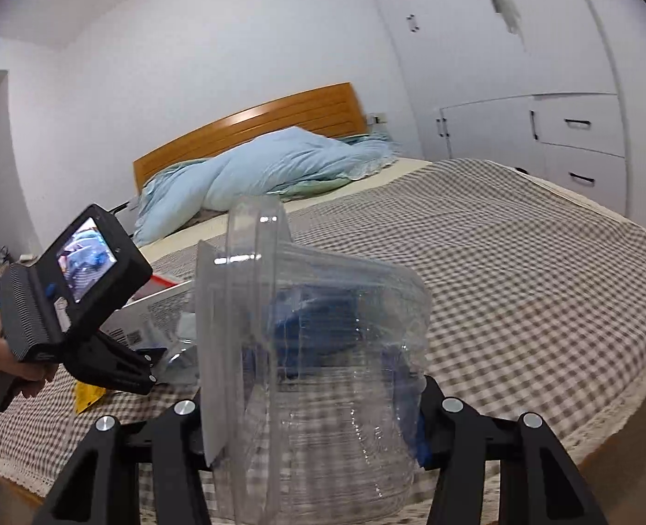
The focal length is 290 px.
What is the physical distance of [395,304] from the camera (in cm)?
8.2

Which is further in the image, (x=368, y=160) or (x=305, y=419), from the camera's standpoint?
(x=368, y=160)

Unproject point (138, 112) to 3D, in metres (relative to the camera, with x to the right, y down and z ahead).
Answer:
(-1.486, -1.247, 1.730)

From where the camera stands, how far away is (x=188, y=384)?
248 mm

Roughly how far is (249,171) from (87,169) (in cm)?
189.8

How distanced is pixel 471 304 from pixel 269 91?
2121 mm

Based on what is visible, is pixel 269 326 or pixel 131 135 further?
pixel 131 135

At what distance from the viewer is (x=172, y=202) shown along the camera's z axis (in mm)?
1437

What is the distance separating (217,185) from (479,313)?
53.53 inches

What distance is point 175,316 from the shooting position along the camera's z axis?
0.751 ft

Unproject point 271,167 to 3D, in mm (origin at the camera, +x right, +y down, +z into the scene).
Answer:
(-218, -404, 1150)

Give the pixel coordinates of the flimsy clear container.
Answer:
[316, 364]

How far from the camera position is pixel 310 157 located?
3.732 ft

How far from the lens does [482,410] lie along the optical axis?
0.156 metres

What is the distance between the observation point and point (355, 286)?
79 millimetres

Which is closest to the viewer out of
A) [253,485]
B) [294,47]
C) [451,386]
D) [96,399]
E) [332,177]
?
[253,485]

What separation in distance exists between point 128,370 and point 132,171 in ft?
7.790

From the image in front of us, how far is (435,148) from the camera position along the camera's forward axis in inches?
73.57
